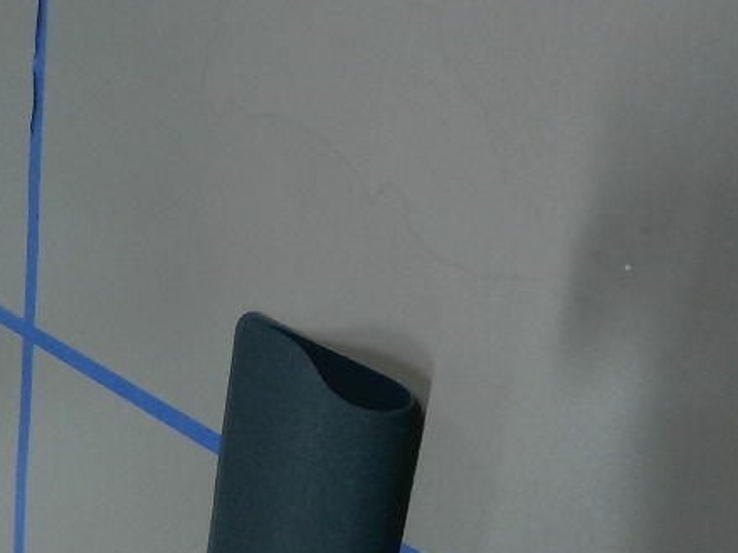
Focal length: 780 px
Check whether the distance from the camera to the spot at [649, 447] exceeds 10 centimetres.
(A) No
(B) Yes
(B) Yes

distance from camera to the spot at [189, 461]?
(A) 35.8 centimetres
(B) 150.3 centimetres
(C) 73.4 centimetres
(A) 35.8 centimetres

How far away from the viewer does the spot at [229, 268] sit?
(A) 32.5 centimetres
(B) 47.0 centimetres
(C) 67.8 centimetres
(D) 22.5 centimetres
(A) 32.5 centimetres

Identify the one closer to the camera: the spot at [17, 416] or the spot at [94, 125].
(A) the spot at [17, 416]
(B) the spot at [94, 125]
(B) the spot at [94, 125]

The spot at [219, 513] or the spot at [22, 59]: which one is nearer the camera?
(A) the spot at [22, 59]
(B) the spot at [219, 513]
(B) the spot at [219, 513]

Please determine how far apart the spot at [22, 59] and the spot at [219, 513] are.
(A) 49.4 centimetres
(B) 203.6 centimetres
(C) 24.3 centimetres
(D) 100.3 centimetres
(C) 24.3 centimetres

